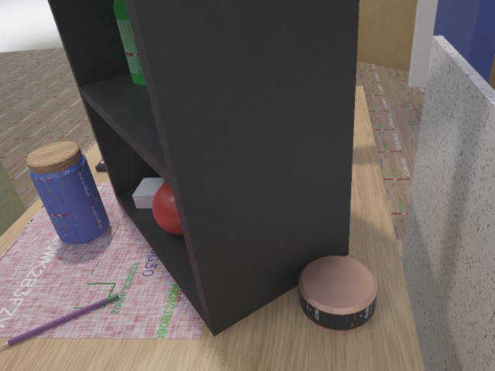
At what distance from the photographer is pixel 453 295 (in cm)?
78.2

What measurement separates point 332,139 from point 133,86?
0.290 m

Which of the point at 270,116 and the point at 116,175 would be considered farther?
the point at 116,175

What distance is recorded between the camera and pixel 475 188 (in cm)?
66.9

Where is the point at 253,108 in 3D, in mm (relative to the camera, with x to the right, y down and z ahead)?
(5, -65, 340)

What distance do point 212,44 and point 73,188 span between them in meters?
0.347

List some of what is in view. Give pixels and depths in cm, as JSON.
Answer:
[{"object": "block", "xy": [147, 192], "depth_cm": 61.7}, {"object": "pencil", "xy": [59, 321], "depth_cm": 47.1}]

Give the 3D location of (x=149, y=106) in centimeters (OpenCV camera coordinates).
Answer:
(-11.6, -9.4, 47.4)

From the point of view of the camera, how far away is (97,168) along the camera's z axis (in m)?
0.774

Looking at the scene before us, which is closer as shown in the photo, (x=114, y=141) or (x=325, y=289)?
(x=325, y=289)

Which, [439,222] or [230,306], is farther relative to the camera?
[439,222]

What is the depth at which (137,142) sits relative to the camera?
396mm

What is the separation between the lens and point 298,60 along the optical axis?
34.5 centimetres

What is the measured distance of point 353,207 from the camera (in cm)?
60.2

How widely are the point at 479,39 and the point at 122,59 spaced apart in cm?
170.8

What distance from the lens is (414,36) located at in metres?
2.663

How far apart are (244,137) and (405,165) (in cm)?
183.2

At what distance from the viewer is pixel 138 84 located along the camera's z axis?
0.548m
